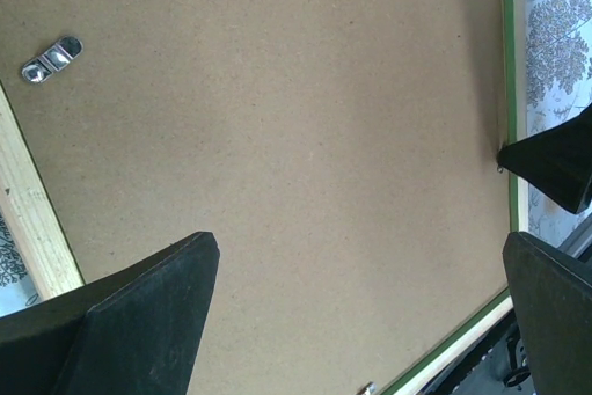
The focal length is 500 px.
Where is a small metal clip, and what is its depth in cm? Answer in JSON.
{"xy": [48, 64], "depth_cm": 18.5}
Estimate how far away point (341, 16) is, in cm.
26.9
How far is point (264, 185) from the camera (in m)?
0.260
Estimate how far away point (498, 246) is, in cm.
42.7
